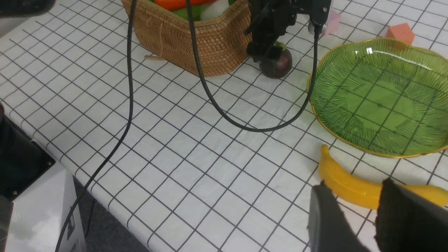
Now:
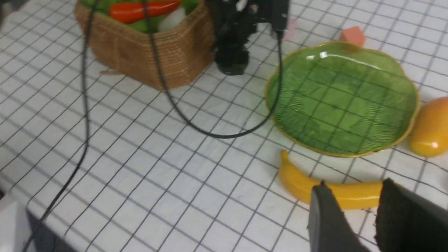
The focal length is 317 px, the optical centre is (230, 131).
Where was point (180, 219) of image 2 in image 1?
[218, 202]
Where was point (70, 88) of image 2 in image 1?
[116, 70]
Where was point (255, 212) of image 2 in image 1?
[292, 203]
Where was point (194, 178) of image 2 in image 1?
[233, 164]
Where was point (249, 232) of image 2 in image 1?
[285, 222]
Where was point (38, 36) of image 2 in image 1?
[86, 19]
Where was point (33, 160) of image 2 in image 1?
[80, 133]
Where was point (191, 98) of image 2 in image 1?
[231, 87]
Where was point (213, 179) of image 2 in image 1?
[251, 167]
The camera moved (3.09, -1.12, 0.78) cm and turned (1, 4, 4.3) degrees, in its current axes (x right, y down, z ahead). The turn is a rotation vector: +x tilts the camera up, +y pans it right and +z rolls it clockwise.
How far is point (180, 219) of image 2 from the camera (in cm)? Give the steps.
Match in image 1: (218, 202)
Lens distortion: small
With the camera's turn undone = (218, 202) rotated by (-1, -4, -4.3) degrees = (201, 210)
Disparity in x = 201 - 180 = 21 px
Pixels from centre = 201 - 230 = -29 px
Depth = (focal length * move right - pixels from centre * move ahead) / disparity = (317 * 3.09 - (-29) * 0.78) / 21 = (979.53 - (-22.62)) / 21 = 1002.15 / 21 = 47.7 cm
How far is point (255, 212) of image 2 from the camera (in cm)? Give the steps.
Match in image 1: (292, 203)
Lens distortion: small
With the camera's turn undone = (292, 203) rotated by (-1, -4, -4.3) degrees = (275, 204)
Disparity in x = 275 - 255 = 20 px
Pixels from centre = 275 - 230 = 45 px
Depth = (focal length * move right - pixels from centre * move ahead) / disparity = (317 * 3.09 - 45 * 0.78) / 20 = (979.53 - 35.1) / 20 = 944.43 / 20 = 47.2 cm
